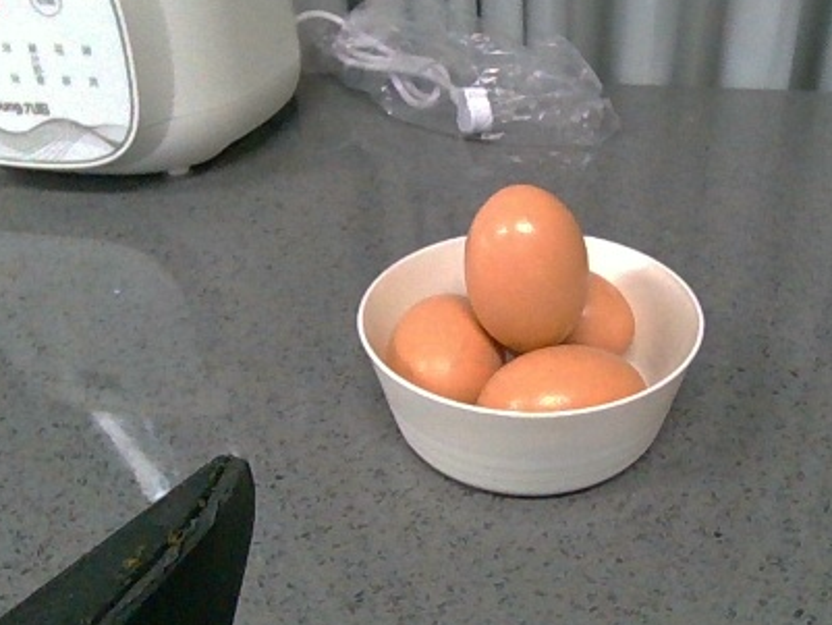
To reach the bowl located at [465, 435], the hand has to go left.
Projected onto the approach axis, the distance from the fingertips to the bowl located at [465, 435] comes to 12.1 centimeters.
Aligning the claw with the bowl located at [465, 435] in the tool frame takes 2.1 centimeters left and 9.1 centimeters down.
